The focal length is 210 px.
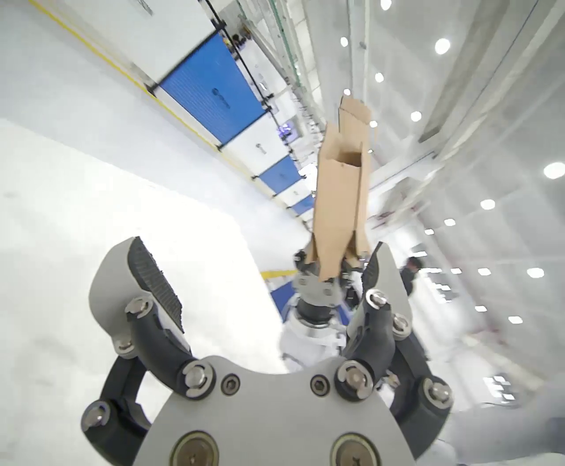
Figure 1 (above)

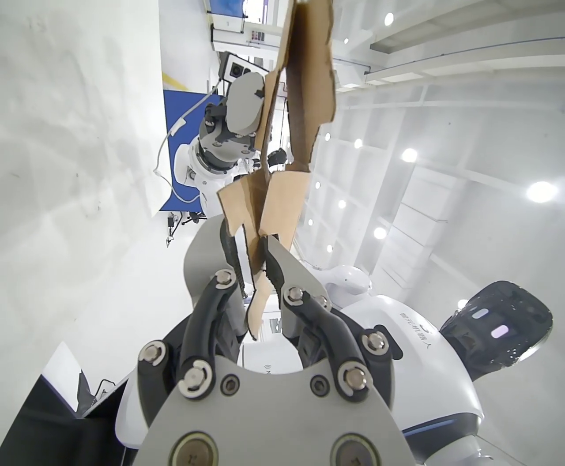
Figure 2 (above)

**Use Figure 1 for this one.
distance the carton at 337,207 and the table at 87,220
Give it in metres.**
0.36 m.

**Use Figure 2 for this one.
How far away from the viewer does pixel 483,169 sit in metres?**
3.48 m.

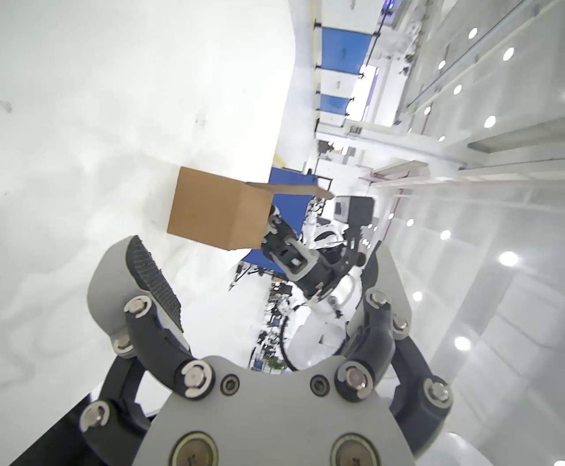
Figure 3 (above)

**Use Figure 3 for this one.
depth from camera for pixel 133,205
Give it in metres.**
0.19 m.

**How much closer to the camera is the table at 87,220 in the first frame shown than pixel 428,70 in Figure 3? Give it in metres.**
5.08 m.

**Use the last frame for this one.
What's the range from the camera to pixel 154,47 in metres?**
0.16 m.

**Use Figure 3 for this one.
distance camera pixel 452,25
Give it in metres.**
4.62 m.

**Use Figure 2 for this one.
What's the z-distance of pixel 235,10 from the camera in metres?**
4.56 m.

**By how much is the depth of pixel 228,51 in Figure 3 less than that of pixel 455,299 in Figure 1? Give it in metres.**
5.53 m.

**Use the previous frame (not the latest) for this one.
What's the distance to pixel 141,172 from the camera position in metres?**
0.40 m.

